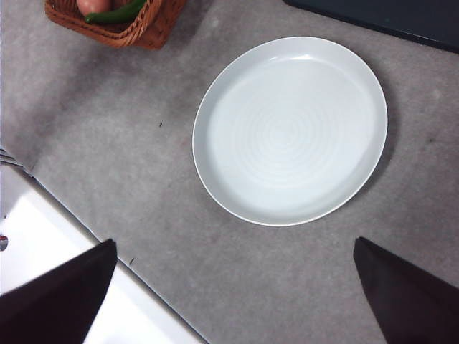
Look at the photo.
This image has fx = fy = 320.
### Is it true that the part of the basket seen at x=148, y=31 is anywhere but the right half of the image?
yes

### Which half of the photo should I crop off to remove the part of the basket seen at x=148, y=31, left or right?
left

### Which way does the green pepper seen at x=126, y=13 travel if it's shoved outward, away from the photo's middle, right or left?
left

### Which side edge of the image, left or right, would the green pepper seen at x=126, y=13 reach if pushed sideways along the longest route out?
right

